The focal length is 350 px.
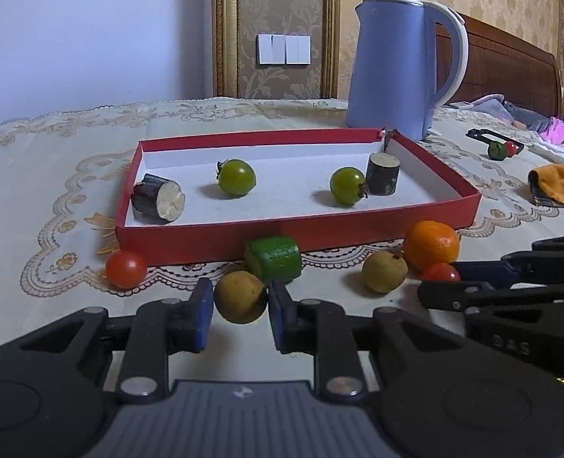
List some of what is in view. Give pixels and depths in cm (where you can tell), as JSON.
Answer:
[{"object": "orange cloth", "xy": [558, 183]}, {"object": "blue kettle", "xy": [403, 64], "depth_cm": 47.5}, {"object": "yellow-brown fruit", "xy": [240, 296], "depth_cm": 14.0}, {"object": "red tray", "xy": [290, 233], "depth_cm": 24.8}]

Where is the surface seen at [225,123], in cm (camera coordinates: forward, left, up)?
(54.5, 9.0, 17.1)

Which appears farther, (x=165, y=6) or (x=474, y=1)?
(x=474, y=1)

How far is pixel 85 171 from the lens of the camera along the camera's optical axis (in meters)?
0.370

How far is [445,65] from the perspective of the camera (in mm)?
1188

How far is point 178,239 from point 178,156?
0.181 m

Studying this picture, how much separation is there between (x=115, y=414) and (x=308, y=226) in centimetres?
20.6

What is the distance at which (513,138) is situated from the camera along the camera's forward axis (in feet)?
2.005

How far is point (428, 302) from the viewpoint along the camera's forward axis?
0.204m

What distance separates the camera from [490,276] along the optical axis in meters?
0.196

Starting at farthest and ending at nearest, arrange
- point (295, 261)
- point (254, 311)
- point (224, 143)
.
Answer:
point (224, 143) → point (295, 261) → point (254, 311)

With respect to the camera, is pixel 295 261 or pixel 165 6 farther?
pixel 165 6

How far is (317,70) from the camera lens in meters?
1.023

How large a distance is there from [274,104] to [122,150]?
360 millimetres

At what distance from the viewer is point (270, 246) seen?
0.730 feet

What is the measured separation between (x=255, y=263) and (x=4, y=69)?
98.4cm

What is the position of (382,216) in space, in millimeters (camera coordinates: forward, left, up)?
(265, -78, 9)

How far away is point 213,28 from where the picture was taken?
83.1 centimetres
